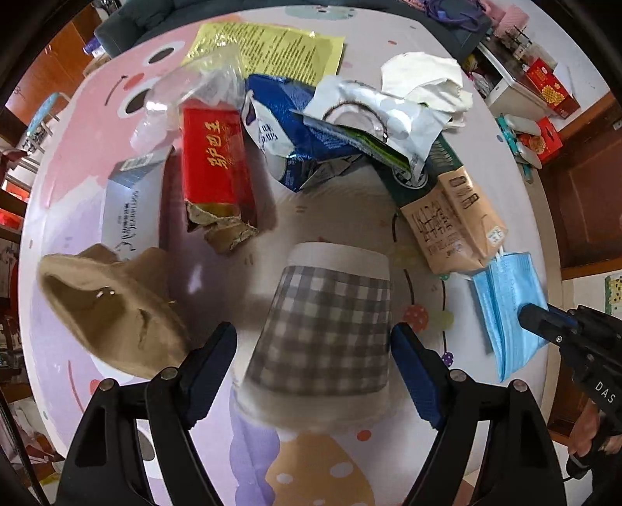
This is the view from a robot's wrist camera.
Length of the straight line joining the spot at pixel 162,187 and the spot at pixel 265,361 in cm?
=> 13.5 cm.
Length of the straight line joining the spot at pixel 271,200 and the spot at pixel 307,461 in cm?
=> 18.7 cm.
Length of the straight line joining the spot at pixel 490,305 and the spot at pixel 198,243 in cm?
=> 20.1 cm.
Range to the spot at pixel 162,187 in cm?
=> 13.9 cm.
how about the spot at pixel 271,200, is it farther than 9.2 cm from the camera
Return a boolean.
=> True
